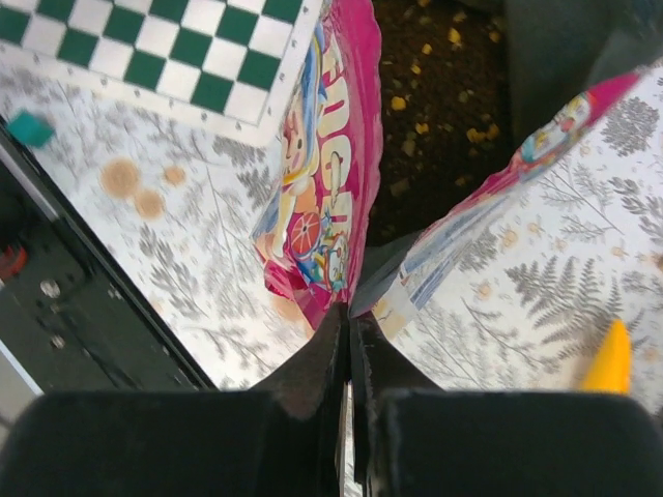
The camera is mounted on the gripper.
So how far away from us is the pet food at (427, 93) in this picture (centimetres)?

43.9 centimetres.

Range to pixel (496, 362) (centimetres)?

43.9 centimetres.

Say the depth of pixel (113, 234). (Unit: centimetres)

46.2 centimetres.

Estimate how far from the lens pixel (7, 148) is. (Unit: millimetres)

468 millimetres.

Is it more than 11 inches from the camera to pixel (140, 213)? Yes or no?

Yes.

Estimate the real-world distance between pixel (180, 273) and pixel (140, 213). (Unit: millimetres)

74 millimetres.

